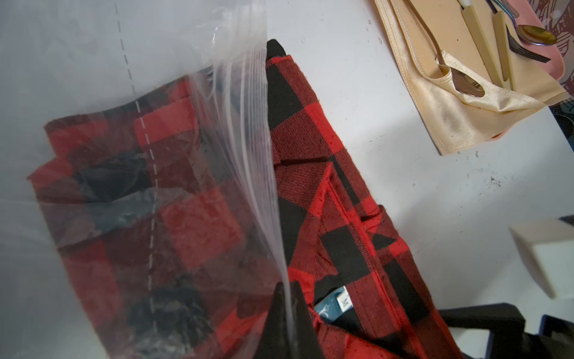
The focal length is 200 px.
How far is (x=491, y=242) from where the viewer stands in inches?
8.93

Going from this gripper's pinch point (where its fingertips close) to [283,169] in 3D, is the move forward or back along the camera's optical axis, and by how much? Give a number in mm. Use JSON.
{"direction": "forward", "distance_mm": 63}

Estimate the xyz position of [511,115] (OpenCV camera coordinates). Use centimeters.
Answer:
(28.6, -7.1, 25.4)

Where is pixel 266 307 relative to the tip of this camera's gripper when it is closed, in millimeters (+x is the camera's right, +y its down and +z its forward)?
(-14, 37, 48)

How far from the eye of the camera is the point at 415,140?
0.739 ft

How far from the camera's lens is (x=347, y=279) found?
159mm

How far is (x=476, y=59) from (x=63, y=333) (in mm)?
488

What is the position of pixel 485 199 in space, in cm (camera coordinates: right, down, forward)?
(23.5, 2.7, 23.6)

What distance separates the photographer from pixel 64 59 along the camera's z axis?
0.483 feet

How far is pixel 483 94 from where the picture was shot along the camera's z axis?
23.3 centimetres

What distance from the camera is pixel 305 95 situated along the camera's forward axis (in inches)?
6.23

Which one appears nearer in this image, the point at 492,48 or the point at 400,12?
the point at 400,12

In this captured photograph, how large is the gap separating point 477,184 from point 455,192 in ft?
0.13

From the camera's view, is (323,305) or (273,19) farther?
(273,19)

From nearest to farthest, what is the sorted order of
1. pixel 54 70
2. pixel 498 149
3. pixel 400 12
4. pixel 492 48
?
1. pixel 54 70
2. pixel 400 12
3. pixel 498 149
4. pixel 492 48

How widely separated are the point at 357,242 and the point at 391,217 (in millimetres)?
66

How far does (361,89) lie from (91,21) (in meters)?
0.24

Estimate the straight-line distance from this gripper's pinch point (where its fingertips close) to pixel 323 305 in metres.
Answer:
0.09

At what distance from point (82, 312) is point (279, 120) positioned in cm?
17.8

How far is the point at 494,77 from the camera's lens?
0.27 metres

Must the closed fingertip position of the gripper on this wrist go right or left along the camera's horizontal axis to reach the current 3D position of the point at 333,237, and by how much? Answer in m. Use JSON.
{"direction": "right", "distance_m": 0.037}

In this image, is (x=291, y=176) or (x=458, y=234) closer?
(x=291, y=176)

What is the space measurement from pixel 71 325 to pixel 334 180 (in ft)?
0.63

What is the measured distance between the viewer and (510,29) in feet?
1.00

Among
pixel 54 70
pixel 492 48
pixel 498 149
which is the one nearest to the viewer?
pixel 54 70

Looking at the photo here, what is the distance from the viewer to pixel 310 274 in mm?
145

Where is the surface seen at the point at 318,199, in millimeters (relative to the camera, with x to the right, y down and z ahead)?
(24, 17, 149)
